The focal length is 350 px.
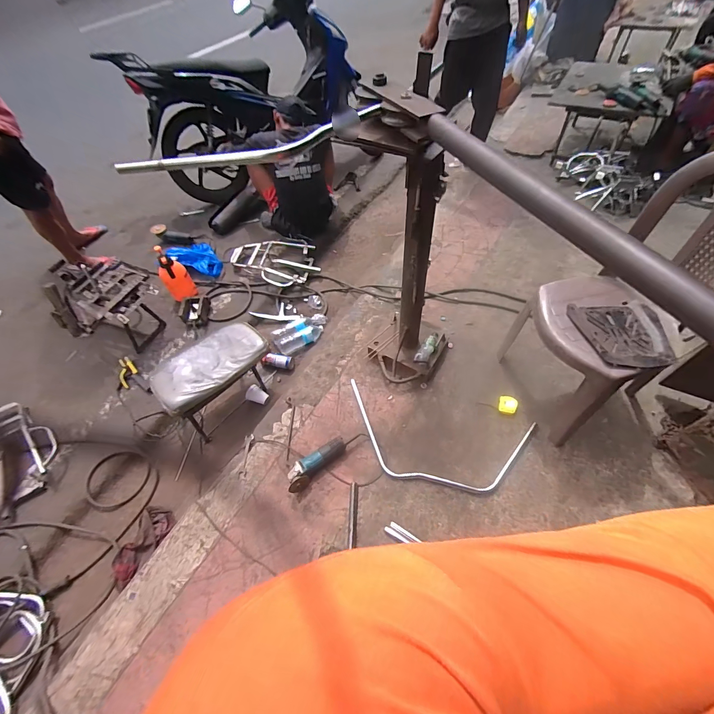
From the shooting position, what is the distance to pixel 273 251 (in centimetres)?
217.0

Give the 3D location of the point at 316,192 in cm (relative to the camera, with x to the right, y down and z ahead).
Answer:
(-25.2, -100.4, 212.4)

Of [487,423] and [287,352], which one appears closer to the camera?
[487,423]

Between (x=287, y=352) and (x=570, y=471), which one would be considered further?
(x=287, y=352)

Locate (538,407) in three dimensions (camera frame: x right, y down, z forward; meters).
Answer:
(0.722, 0.204, 1.372)

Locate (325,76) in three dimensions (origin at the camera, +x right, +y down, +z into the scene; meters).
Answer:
(-0.212, -1.869, 2.330)

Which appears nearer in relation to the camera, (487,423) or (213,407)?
(487,423)

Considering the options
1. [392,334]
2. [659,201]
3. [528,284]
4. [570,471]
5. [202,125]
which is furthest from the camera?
[202,125]

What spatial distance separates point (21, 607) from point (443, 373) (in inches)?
72.52

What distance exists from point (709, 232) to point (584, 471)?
828 millimetres

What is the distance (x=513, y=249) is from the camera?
1.941 meters

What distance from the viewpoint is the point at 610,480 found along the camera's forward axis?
1220mm

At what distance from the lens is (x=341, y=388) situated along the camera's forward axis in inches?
60.45

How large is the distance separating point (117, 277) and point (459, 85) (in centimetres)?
228.7

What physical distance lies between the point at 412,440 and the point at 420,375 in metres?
0.276

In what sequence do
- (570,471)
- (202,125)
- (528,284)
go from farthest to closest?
(202,125) > (528,284) > (570,471)

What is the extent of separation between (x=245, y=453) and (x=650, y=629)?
4.638ft

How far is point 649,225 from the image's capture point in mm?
1079

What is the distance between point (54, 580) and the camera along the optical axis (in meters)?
1.298

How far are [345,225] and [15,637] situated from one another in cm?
254.8

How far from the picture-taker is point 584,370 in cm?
103.2

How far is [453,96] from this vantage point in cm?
220.5

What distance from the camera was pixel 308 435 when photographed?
56.21 inches
